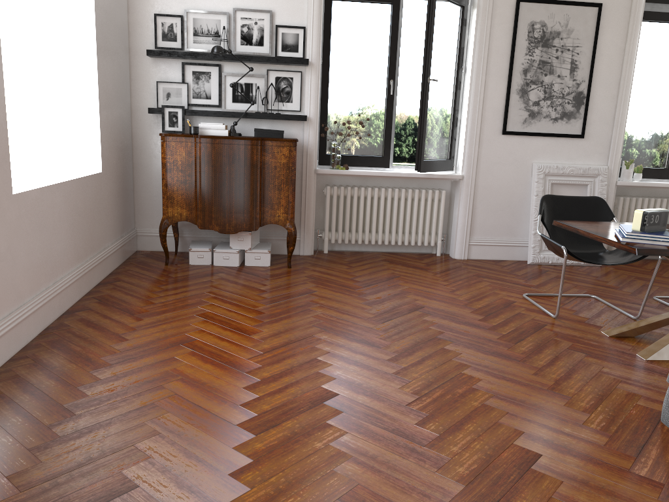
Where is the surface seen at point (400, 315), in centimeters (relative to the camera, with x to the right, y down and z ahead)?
(49, 38, 426)

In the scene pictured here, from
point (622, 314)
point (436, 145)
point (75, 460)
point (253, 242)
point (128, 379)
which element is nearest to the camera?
point (75, 460)

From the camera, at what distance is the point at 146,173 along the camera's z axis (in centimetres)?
581

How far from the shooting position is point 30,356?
10.6 feet

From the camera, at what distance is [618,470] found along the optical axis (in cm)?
238

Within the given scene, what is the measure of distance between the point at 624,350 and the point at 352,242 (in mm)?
3132

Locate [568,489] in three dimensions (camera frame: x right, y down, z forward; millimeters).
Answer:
(903, 870, 2234)

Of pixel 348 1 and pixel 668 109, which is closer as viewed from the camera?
pixel 348 1

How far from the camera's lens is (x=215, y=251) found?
17.9ft

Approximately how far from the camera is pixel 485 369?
3344 mm

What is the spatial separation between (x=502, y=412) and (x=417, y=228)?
3.77 meters

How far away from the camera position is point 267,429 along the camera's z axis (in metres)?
2.57

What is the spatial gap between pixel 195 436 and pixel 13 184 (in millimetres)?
2248

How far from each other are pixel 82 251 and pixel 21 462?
2397mm

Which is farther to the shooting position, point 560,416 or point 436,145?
point 436,145

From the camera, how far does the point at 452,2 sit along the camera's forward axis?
5720 millimetres

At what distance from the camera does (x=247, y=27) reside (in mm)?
5549

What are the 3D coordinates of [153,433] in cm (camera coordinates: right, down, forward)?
(-78, 73, 249)

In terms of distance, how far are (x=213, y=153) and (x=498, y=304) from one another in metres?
2.77

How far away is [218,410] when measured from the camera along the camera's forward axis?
8.94 ft

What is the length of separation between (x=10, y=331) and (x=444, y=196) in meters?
4.40

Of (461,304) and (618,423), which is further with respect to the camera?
(461,304)

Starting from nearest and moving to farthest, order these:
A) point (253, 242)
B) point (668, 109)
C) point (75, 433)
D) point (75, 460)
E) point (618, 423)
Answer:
point (75, 460)
point (75, 433)
point (618, 423)
point (253, 242)
point (668, 109)
